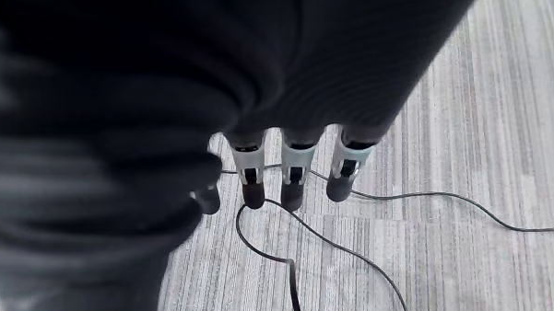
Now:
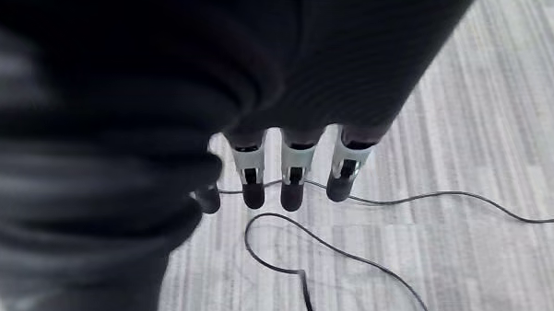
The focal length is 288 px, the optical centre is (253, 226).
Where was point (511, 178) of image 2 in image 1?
[502, 185]
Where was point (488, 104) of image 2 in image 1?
[492, 108]
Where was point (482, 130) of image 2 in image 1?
[482, 134]
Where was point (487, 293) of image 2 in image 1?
[462, 292]
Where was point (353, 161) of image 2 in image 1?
on the gripper
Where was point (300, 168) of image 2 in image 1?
on the gripper
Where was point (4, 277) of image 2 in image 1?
on the gripper
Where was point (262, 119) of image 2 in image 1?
on the gripper
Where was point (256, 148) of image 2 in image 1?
on the gripper
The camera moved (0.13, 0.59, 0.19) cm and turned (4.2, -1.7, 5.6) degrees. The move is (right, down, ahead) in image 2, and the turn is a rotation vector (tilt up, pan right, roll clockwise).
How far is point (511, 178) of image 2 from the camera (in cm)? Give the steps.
In image 1: (502, 185)
Lens distortion: small
Without the rotation = (502, 185) rotated by (-4.2, 1.7, -5.6) degrees = (510, 181)
Disparity in y = 181 − 178 = 3 px, too small to triangulate
Estimated depth ≈ 64.8 cm
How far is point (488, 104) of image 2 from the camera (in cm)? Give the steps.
In image 1: (492, 108)
Lens distortion: small
Without the rotation = (492, 108) rotated by (-4.2, 1.7, -5.6) degrees = (488, 107)
Disparity in y = 107 − 104 = 3 px, too small to triangulate
Estimated depth ≈ 70.8 cm
